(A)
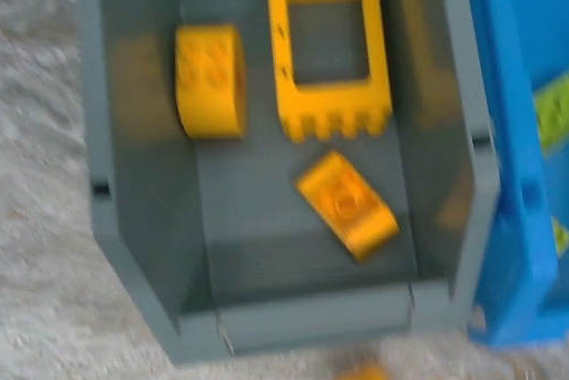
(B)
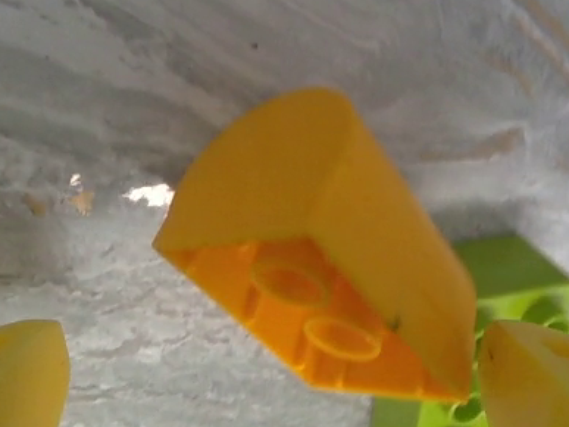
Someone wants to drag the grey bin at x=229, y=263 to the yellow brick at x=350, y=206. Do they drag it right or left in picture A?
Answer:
Right
